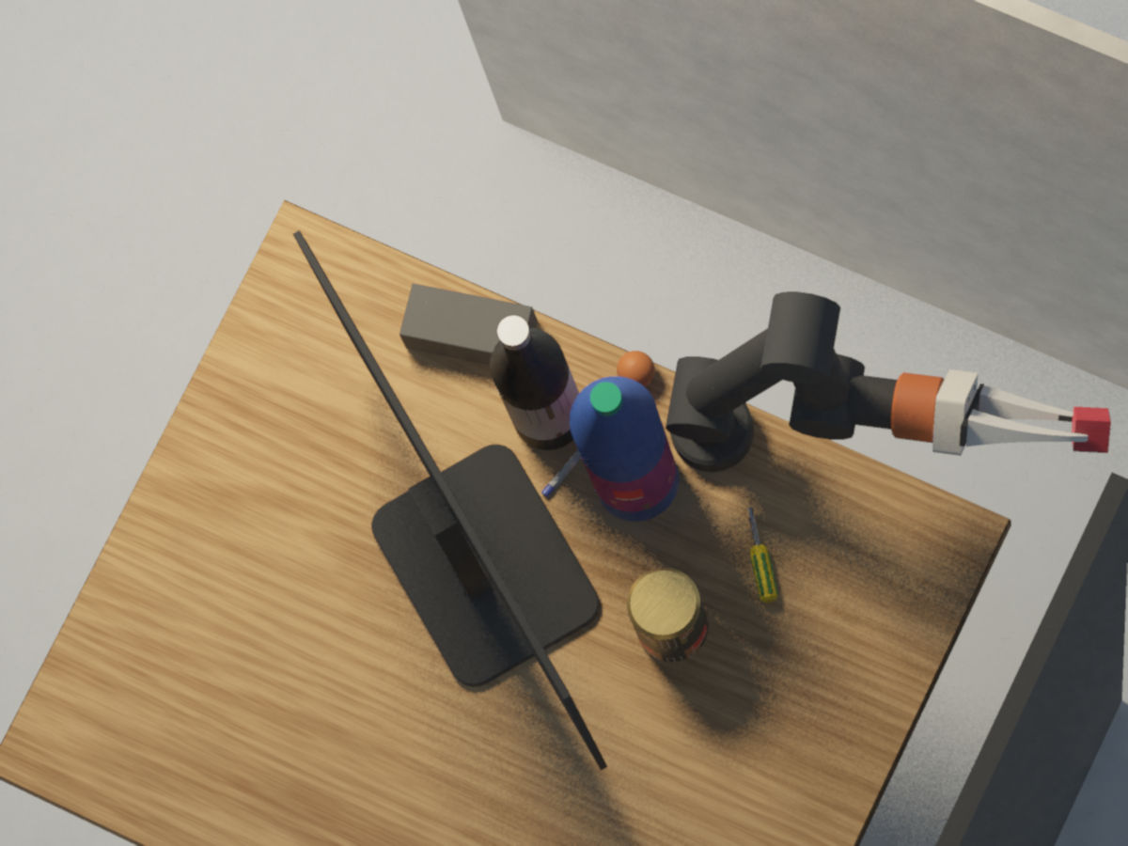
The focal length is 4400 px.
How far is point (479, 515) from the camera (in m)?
4.55
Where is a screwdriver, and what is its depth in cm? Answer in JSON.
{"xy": [761, 565], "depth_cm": 449.4}
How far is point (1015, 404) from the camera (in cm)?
432.2
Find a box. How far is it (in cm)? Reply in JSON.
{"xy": [457, 322], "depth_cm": 456.8}
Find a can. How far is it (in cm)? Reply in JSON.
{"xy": [667, 615], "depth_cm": 439.6}
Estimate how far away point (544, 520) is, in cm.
454.2
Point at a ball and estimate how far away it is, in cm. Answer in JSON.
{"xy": [636, 367], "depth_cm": 454.5}
